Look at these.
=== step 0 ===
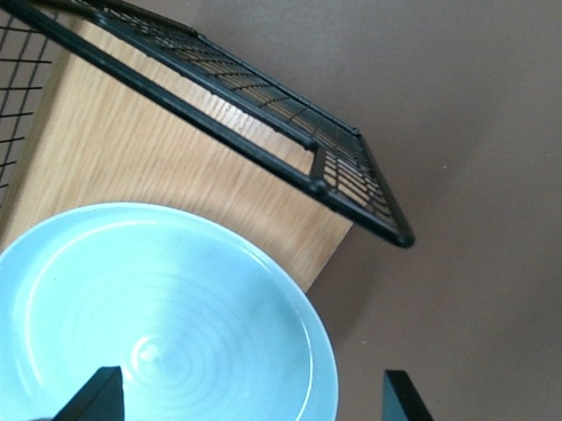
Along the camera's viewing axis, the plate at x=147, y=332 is 223 millimetres out.
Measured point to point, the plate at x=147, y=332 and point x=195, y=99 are 118 millimetres apart.
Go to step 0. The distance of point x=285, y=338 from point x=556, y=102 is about 272 millimetres.
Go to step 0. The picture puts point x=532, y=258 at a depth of 358 millimetres.
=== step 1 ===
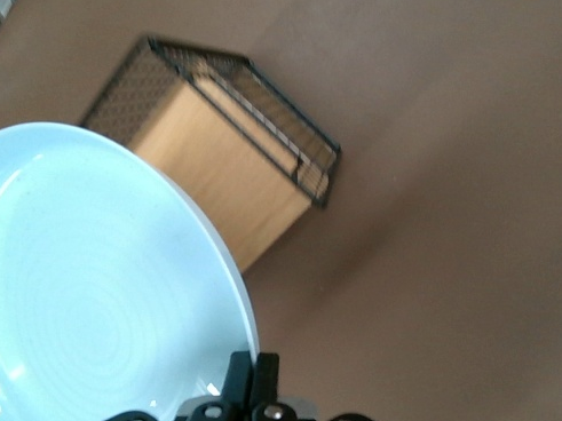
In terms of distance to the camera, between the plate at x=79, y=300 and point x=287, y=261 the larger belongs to point x=287, y=261.
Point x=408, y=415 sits 608 millimetres from the camera.
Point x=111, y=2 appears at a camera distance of 515 millimetres.
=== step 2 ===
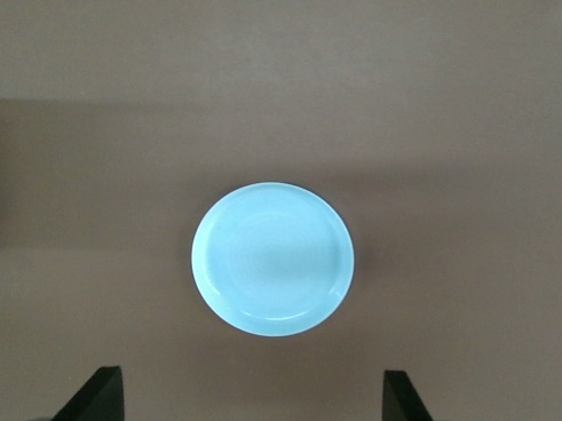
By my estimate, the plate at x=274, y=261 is 520 millimetres from the camera.
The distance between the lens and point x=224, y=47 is 474 millimetres.
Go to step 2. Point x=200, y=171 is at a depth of 504 millimetres.
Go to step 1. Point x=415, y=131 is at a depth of 500 millimetres.
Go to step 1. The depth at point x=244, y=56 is 505 millimetres.
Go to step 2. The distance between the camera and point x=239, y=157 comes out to 499 millimetres.
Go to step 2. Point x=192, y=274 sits 532 millimetres from the camera.
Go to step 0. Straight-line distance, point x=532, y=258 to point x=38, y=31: 373 millimetres.
